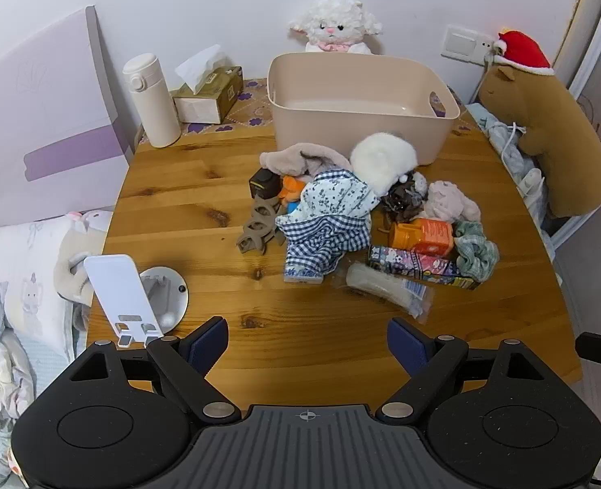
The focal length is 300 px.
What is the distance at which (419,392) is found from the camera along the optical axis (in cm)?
6.6

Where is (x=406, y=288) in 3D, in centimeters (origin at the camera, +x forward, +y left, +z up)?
(28.5, -10.5, -4.4)

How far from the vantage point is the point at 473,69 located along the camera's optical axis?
1.679ft

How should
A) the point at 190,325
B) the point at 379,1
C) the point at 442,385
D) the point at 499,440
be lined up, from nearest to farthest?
the point at 499,440 < the point at 442,385 < the point at 190,325 < the point at 379,1

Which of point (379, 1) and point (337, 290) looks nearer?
point (337, 290)

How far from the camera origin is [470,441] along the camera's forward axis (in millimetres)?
45

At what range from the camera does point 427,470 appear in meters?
0.040

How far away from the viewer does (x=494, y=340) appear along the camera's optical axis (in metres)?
0.267

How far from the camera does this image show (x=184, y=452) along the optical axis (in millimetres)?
47

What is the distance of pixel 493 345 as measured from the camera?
265 mm

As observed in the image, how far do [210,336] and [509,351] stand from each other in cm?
10.8

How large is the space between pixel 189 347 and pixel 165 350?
0.013 m

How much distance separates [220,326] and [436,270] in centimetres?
24.5

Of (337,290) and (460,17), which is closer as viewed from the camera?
(337,290)

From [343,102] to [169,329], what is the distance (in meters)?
0.402

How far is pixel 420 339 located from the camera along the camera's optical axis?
0.325 ft

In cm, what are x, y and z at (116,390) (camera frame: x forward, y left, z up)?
(6.1, 4.9, -3.7)
